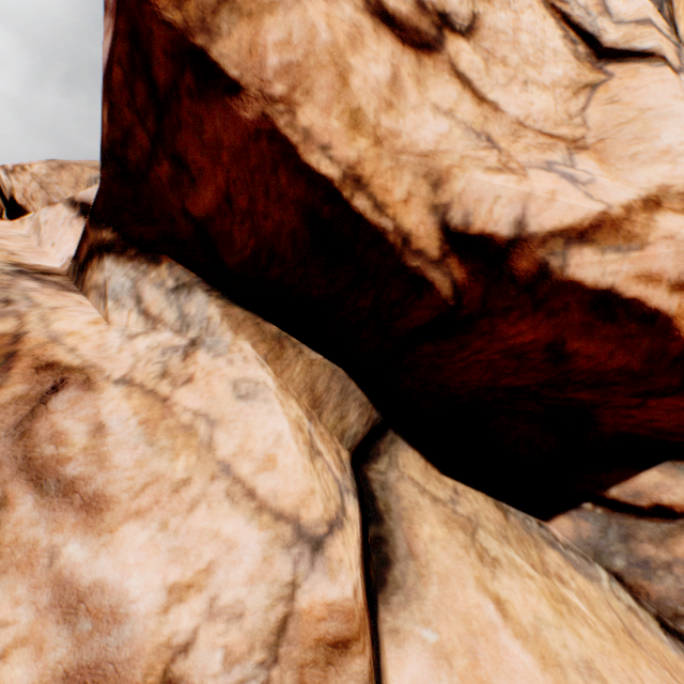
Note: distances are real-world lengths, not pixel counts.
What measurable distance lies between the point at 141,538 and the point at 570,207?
4.90 m

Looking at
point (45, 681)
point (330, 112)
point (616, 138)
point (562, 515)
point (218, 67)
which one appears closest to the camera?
point (45, 681)

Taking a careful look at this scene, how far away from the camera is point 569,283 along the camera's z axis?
11.8ft

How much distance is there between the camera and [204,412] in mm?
3246

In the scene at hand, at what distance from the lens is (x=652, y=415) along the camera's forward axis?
4203mm

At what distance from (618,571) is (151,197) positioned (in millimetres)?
7757

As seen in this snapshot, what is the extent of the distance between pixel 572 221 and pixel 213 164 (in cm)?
377

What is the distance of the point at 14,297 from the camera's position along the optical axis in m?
3.80

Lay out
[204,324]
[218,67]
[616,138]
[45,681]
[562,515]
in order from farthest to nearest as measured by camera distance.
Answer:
[562,515] > [616,138] > [204,324] > [218,67] > [45,681]

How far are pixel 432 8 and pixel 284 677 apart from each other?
685 centimetres

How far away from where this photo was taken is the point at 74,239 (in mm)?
5266

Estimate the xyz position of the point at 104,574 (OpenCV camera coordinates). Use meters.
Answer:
(-1.80, 1.76, 2.59)

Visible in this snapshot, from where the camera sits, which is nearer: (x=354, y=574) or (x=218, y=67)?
(x=354, y=574)

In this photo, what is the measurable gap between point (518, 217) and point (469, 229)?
0.50 metres

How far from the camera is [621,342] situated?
144 inches

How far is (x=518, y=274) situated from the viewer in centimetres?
362

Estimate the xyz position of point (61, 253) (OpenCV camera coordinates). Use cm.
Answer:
(-432, -136, 527)

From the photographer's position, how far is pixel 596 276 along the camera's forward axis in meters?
3.54

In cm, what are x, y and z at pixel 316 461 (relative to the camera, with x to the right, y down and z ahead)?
(-25, 119, 341)

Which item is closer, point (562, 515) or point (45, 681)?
point (45, 681)

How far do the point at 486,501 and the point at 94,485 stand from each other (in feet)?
15.7

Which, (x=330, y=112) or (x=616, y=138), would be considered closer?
(x=330, y=112)

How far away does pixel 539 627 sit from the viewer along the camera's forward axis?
3.40m
